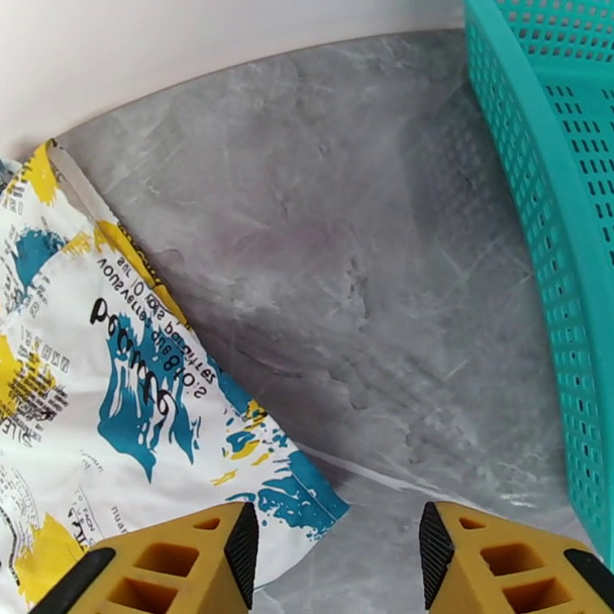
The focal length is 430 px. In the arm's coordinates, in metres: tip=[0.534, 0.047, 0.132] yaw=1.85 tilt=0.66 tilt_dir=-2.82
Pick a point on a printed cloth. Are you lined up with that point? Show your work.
Printed cloth: pixel (82, 420)
Where the gripper would land, going straight down: (350, 449)
Offset right in the picture ~ -0.145 m
Offset up in the picture ~ 0.009 m
Picture right, in the arm's axes = (cos(yaw), sin(yaw)) = (cos(1.85), sin(1.85)) = (-0.276, 0.961)
Picture up, in the arm's axes = (-sin(yaw), cos(yaw)) = (-0.961, -0.276)
Move = offset right * picture right + offset up * picture up = -0.145 * (-0.276, 0.961) + 0.009 * (-0.961, -0.276) = (0.031, -0.142) m
Target = tip + move = (0.534, 0.047) + (0.031, -0.142) = (0.565, -0.095) m
Distance to move = sqrt(0.031**2 + (-0.142)**2) = 0.145 m
Lined up (within 0.02 m)? 0.145 >= 0.02, so no
